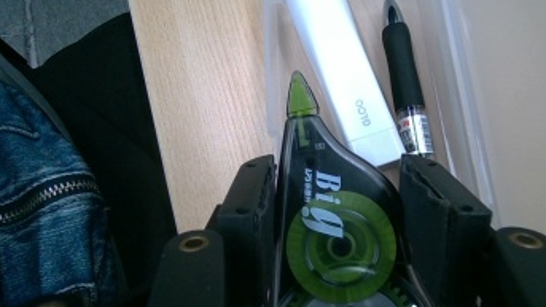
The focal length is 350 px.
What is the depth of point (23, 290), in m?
0.170
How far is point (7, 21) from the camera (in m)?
1.001
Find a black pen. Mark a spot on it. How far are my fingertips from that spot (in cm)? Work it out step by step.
Where the fingertips would meet: pixel (335, 177), depth ≈ 11.2 cm
Black pen: pixel (406, 86), depth ≈ 13.9 cm
Forward = object depth - fingertip depth = 13.9 - 11.2 = 2.7 cm
Right of the fingertips ≈ 3.1 cm
Down from the fingertips ≈ -3.5 cm
Distance = √(forward² + right² + down²) = √(2.7² + 3.1² + (-3.5)²) = 5.4 cm
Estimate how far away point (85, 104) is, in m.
0.248
